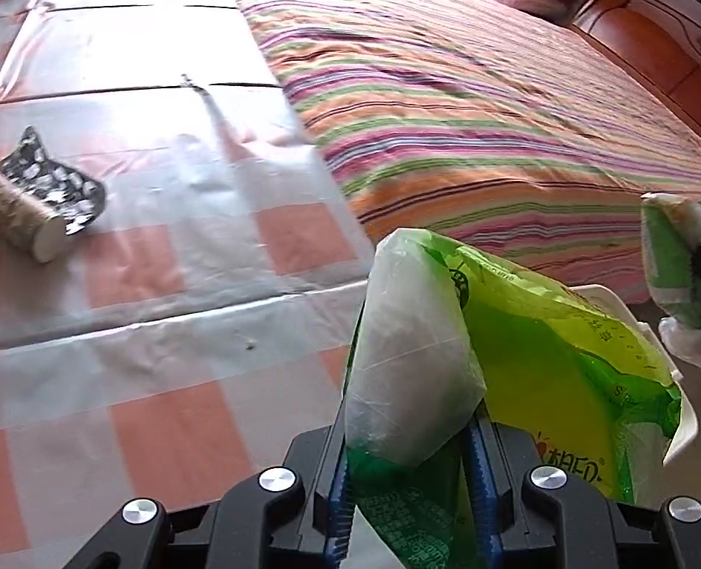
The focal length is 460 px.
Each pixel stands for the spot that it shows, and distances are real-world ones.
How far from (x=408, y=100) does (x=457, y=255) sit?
1.384ft

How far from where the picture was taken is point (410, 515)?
0.322ft

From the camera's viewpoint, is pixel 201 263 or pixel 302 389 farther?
pixel 201 263

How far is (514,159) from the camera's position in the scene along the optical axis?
0.481m

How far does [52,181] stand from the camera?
251 millimetres

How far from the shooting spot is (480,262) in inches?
4.70

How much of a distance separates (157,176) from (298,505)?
0.273 meters

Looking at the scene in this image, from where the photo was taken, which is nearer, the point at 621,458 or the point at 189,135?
the point at 621,458

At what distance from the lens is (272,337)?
0.240m

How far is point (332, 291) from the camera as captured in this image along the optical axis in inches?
10.76

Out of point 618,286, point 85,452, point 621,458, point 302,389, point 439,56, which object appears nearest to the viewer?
point 621,458

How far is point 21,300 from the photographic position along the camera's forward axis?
198 mm

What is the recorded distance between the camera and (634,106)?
1233mm

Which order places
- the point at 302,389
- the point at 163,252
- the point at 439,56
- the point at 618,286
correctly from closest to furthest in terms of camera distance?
the point at 302,389 < the point at 163,252 < the point at 439,56 < the point at 618,286

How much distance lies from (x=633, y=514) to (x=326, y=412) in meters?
0.169

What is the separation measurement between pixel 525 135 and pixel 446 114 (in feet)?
0.395

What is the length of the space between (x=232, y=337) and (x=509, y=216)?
1.096 feet

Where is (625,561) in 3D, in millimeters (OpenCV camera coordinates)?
(45, 49, 57)

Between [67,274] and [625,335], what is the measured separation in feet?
0.858

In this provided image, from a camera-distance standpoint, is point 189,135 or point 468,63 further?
point 468,63

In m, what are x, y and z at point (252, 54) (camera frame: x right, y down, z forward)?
(-0.119, -0.259, 0.466)

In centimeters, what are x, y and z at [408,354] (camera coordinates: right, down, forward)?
(1.2, 1.5, 9.5)

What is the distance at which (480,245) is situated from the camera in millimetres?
465
